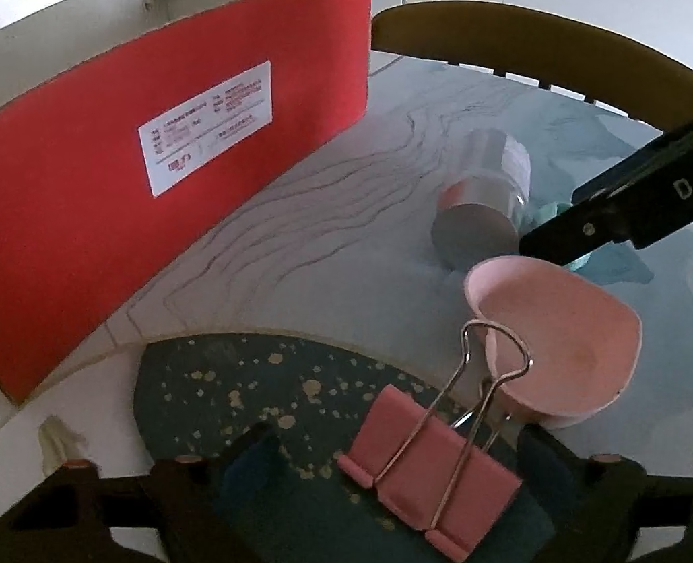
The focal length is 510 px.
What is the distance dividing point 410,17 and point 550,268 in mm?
426

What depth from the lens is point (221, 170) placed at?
228 mm

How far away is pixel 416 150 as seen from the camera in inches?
11.41

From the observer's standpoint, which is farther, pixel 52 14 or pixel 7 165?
pixel 52 14

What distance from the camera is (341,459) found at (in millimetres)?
150

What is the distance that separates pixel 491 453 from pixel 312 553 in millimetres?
63

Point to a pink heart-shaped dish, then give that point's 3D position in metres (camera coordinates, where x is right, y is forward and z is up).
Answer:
[559, 348], at (0.071, 0.157, -0.022)

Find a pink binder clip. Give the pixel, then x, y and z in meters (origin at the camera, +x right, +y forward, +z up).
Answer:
[431,489], at (0.023, 0.134, -0.059)

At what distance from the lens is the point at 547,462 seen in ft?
0.362

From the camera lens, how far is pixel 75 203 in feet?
0.535

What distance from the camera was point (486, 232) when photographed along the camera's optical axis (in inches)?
7.61

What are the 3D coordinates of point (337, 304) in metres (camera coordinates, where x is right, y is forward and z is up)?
(-0.004, 0.203, -0.009)

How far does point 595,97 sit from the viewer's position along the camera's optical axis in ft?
1.484

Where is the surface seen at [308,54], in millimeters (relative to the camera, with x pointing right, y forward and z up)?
(-21, 242, 117)

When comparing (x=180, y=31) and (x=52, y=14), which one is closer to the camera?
(x=180, y=31)

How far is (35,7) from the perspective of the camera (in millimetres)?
814

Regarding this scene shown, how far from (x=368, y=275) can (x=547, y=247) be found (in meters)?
0.077

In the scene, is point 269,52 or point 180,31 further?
point 269,52

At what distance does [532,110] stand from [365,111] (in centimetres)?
12.3
